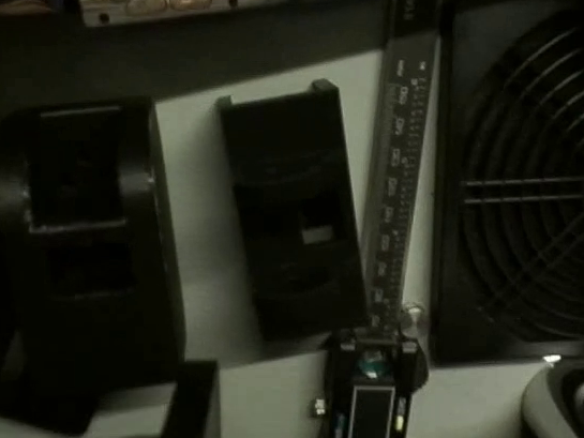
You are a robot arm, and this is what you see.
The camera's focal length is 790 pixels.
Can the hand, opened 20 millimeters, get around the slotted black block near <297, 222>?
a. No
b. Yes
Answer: a
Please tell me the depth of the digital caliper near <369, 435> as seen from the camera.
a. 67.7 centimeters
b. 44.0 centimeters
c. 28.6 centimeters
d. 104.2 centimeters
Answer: c
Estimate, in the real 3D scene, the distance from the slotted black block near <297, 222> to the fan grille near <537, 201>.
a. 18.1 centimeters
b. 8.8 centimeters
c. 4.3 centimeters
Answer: b
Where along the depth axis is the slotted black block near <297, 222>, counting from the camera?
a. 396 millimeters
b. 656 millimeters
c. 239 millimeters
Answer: c
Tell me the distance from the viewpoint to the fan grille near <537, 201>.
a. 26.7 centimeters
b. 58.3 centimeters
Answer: a
